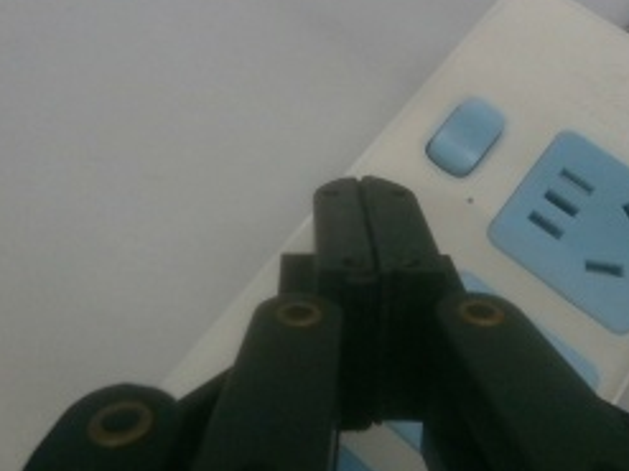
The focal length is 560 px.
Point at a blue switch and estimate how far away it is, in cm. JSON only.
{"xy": [469, 131], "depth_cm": 12.6}
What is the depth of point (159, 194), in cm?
15.5
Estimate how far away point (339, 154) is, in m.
0.158
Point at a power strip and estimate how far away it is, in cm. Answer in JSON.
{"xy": [571, 151], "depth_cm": 12.4}
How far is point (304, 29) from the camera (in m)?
0.173
